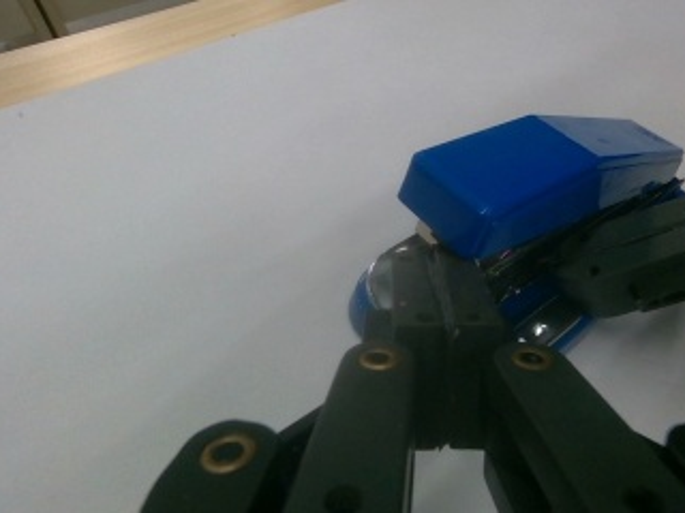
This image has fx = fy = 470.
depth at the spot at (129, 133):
8.2 in.
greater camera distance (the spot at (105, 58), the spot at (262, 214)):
The spot at (105, 58).
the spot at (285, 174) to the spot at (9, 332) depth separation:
1.7 in.
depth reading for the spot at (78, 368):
5.5 in.
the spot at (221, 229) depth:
6.8 in.
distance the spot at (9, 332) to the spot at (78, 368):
1.1 in.
